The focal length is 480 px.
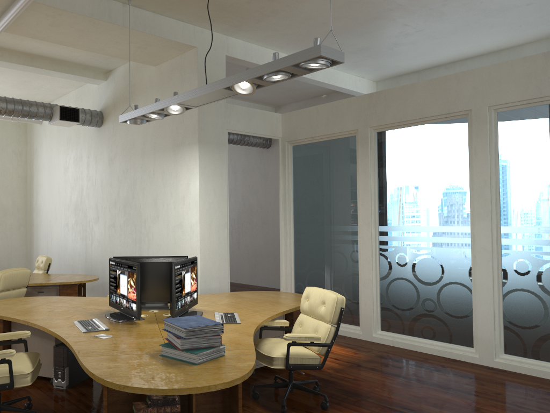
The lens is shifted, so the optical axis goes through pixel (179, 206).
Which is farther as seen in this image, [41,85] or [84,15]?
[41,85]

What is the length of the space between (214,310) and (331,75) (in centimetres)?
565

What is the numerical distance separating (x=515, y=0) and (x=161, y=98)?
15.9 feet

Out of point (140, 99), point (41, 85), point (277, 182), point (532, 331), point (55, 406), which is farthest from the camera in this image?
point (277, 182)

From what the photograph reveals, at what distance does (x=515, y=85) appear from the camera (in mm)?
5211

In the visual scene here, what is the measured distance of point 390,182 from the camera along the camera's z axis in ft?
21.1

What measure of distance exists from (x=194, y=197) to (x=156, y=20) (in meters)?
2.45

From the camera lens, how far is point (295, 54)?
12.1 ft

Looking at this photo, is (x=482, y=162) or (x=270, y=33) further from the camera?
(x=270, y=33)

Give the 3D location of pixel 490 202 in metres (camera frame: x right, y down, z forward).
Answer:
(3.52, -0.05, 5.40)

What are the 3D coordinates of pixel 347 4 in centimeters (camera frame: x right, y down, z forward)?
(216, -260, 613)

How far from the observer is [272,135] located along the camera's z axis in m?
7.68

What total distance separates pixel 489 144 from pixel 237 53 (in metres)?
3.60

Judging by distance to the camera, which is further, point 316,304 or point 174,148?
point 174,148

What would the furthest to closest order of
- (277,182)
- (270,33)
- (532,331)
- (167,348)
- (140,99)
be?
(277,182)
(140,99)
(270,33)
(532,331)
(167,348)

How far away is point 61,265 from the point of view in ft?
34.2

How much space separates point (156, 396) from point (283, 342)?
6.17 feet

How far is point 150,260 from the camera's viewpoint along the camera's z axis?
511cm

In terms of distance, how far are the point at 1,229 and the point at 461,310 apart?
9925 millimetres

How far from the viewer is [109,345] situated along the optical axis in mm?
3582

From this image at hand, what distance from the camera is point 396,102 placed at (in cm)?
628

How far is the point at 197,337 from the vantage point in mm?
3199

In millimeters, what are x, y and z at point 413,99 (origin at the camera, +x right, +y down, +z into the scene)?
(2996, -1365, 6098)
